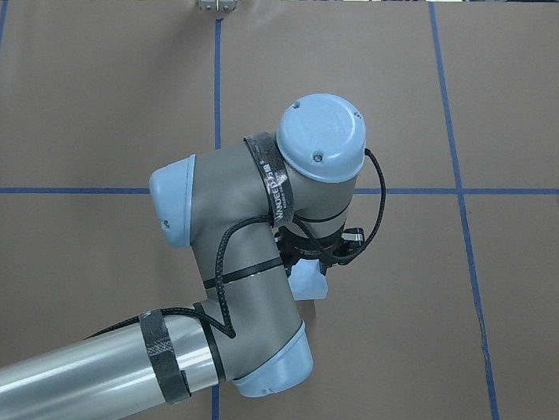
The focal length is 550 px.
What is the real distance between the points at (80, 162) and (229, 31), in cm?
37.3
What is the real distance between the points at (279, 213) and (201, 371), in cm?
15.4
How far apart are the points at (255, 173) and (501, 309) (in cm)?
54.9
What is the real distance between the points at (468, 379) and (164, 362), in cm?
53.2
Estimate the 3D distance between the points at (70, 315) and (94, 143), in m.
0.30
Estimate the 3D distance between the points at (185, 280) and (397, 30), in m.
0.62
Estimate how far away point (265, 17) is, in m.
1.03
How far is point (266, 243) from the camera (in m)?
0.48
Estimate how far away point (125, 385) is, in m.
0.45
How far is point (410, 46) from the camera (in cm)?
101.0
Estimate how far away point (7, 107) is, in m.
0.95
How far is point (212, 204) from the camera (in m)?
0.47
